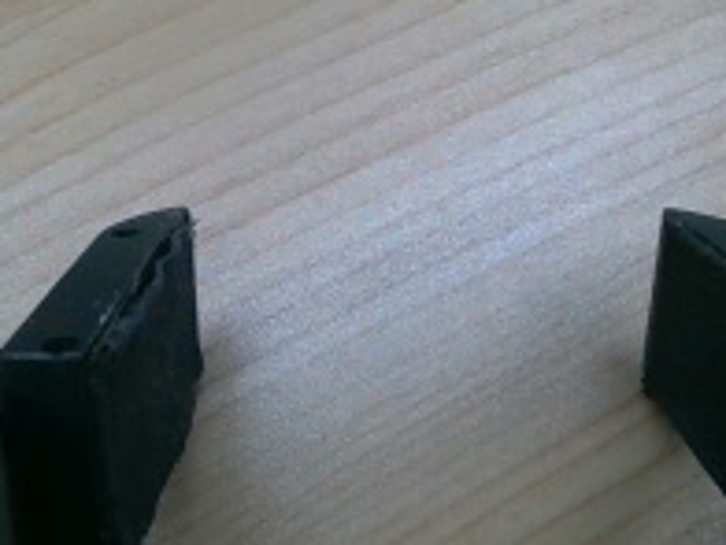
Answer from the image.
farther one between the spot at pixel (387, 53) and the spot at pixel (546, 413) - the spot at pixel (387, 53)
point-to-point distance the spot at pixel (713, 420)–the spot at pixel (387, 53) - 7.9 cm
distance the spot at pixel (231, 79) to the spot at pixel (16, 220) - 4.0 cm
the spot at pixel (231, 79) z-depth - 13.0 cm
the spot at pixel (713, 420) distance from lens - 8.1 cm
